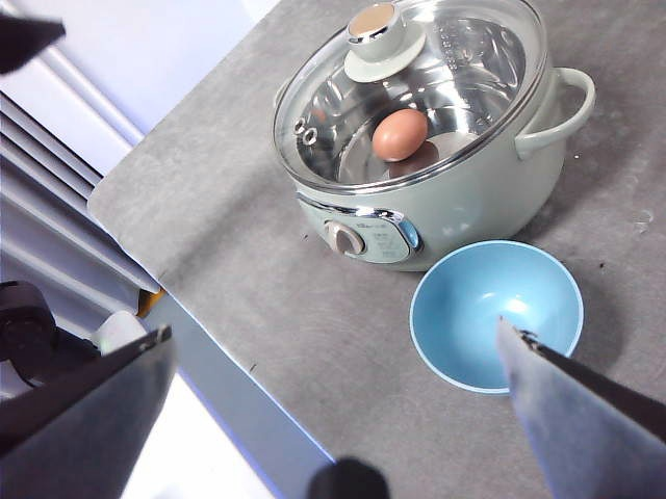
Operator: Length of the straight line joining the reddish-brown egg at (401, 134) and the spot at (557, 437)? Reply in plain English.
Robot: About 14.5 inches, straight-line.
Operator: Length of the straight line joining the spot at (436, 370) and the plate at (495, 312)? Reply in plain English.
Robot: About 3.2 inches, straight-line.
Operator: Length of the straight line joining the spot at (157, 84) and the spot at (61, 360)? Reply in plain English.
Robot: About 43.7 inches, straight-line.
